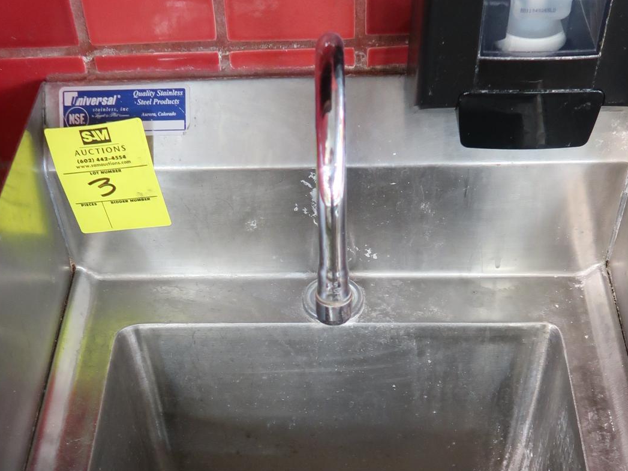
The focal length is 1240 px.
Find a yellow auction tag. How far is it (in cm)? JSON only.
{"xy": [108, 176], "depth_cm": 87.7}
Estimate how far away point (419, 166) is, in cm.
84.9
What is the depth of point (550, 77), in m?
0.77
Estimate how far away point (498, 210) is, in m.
0.87
